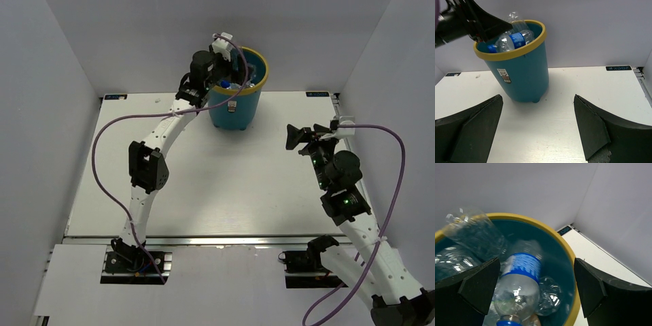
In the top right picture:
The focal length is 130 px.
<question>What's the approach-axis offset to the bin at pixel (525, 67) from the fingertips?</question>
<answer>221 millimetres.</answer>
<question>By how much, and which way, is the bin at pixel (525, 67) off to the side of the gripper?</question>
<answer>54 millimetres to the left.</answer>
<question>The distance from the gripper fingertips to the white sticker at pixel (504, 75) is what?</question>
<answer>312 millimetres.</answer>
